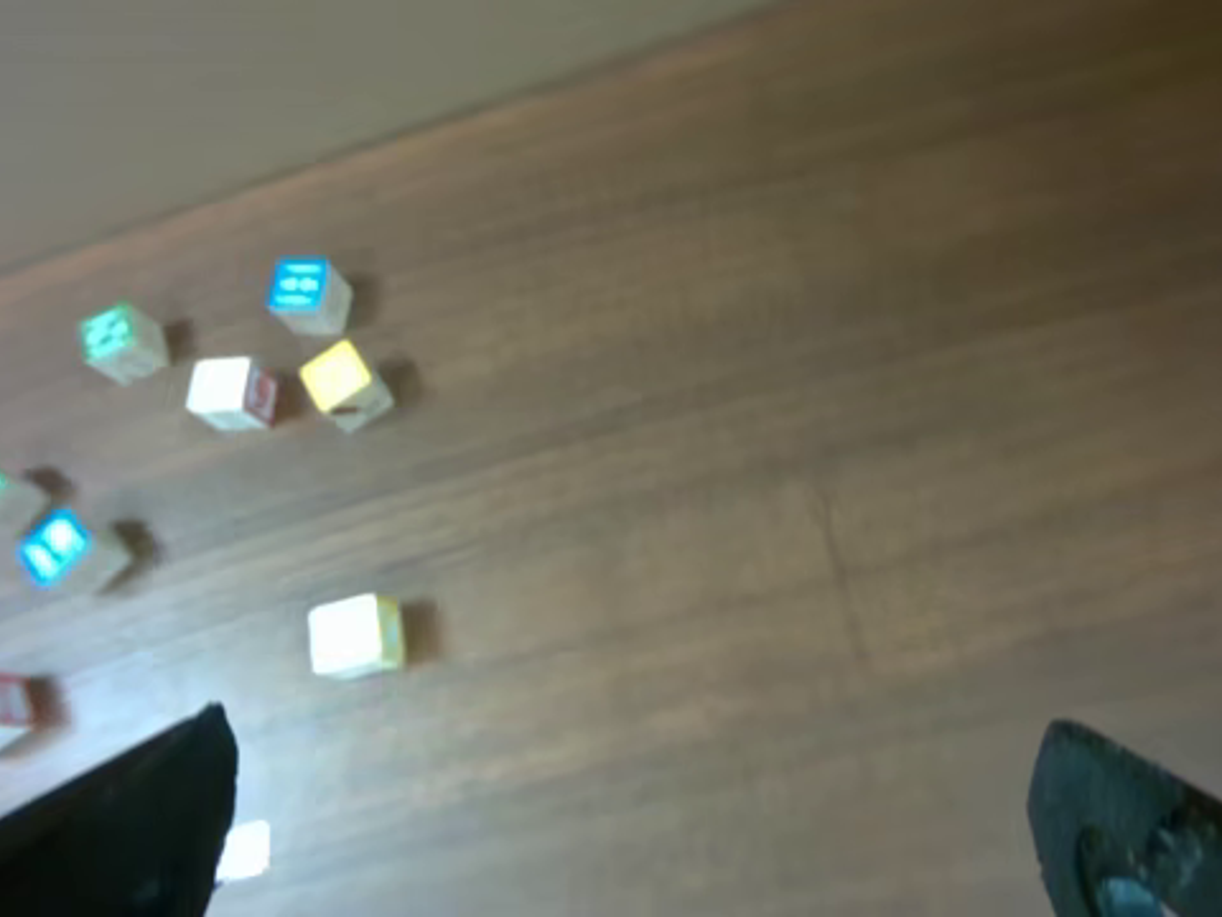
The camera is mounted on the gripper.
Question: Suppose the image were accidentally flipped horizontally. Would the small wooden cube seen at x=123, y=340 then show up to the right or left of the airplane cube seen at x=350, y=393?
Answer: right

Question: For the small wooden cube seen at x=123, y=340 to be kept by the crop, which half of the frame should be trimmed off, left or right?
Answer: right

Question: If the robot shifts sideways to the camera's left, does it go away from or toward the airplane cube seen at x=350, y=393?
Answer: toward

